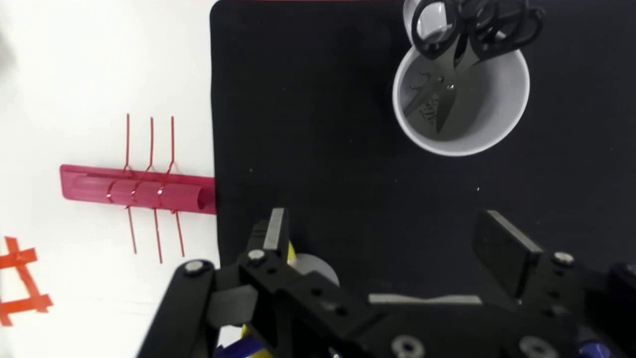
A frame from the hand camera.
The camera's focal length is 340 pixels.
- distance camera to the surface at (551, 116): 317 millimetres.
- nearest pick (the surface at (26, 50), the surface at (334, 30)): The surface at (334, 30).
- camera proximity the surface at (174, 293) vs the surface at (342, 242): The surface at (174, 293).
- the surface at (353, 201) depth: 359 millimetres.
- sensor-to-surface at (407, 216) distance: 355 millimetres.
